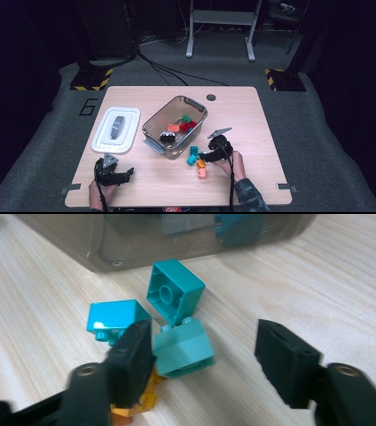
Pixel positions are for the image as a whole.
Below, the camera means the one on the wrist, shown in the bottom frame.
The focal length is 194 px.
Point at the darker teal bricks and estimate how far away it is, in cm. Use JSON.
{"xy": [175, 291], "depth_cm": 12.4}
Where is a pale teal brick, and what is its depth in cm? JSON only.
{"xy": [184, 348], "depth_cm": 10.4}
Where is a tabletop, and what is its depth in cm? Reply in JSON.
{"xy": [310, 280], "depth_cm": 14.0}
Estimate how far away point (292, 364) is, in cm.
6.8
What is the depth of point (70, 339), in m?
0.155
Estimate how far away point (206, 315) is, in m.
0.144
